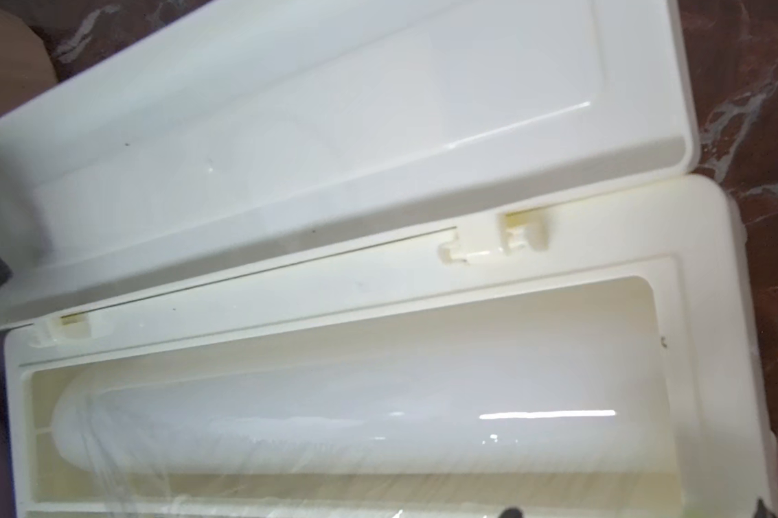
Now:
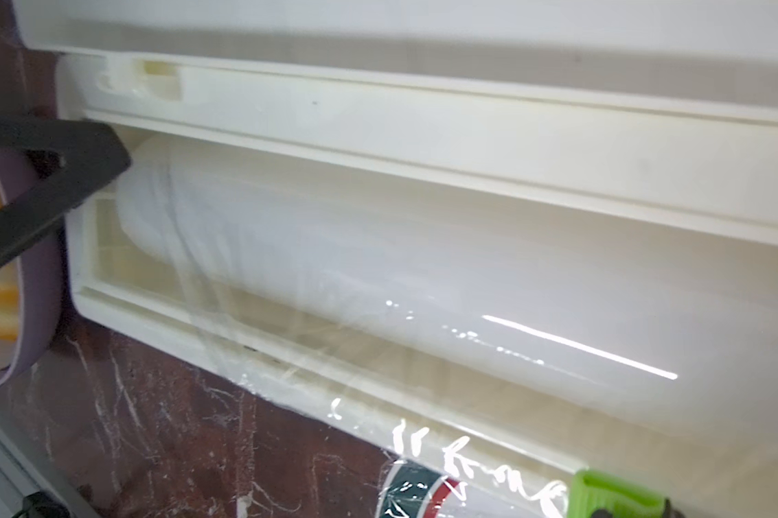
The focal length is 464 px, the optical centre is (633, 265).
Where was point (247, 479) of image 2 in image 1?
out of view
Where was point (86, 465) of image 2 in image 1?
out of view
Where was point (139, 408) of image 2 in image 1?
out of view
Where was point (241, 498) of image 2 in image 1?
out of view
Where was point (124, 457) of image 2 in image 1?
out of view
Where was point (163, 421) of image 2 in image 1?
out of view
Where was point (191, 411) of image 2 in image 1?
out of view
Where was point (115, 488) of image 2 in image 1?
out of view
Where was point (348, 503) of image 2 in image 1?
out of view
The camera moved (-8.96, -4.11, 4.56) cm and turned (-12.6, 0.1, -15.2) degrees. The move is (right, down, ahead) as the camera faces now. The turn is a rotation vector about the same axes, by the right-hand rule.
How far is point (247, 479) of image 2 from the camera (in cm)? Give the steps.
In image 1: out of view, so can't triangulate
Depth by eye ≈ 29.1 cm
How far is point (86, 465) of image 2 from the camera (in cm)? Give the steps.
In image 1: out of view, so can't triangulate
Depth by eye ≈ 37.0 cm
